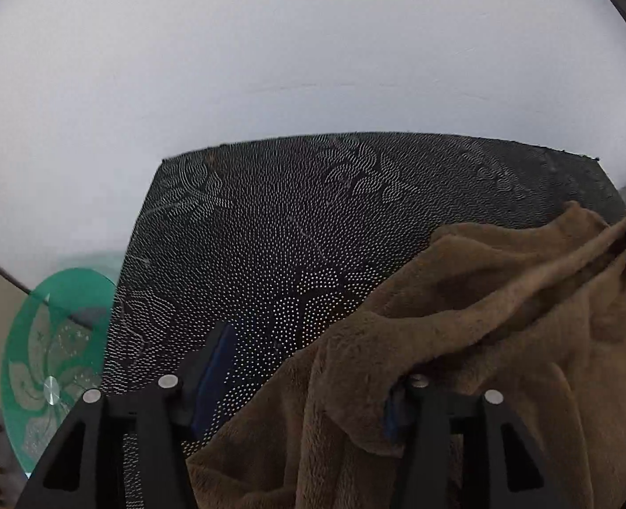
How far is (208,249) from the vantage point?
0.596 ft

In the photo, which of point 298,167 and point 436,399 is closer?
point 436,399

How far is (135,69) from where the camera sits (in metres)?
0.160

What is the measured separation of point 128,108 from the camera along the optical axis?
7.47 inches

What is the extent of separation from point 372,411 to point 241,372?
8.5 centimetres

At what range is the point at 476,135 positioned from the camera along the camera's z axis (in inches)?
9.71

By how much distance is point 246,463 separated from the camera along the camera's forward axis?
9.7 centimetres

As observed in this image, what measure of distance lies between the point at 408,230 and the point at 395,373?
12.5cm

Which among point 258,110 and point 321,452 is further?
point 258,110

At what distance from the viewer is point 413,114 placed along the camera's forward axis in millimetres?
231

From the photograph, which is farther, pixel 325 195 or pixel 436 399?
pixel 325 195

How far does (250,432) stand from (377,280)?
0.114 meters

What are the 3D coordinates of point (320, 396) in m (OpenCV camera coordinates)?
(0.003, 0.052, 0.090)

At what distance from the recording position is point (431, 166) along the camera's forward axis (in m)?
0.223

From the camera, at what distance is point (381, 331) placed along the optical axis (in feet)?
0.307

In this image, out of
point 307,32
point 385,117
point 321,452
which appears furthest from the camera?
point 385,117

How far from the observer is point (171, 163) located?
240 millimetres

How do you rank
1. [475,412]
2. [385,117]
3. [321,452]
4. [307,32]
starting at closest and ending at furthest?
[475,412], [321,452], [307,32], [385,117]

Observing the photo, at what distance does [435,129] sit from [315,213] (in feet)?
0.560

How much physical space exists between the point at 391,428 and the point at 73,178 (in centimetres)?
39.5

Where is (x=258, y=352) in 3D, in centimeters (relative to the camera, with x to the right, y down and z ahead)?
(-3.0, 5.5, 14.4)

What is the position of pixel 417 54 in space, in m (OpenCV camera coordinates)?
(0.096, -0.178, 0.181)

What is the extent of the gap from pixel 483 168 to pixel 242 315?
0.845 feet
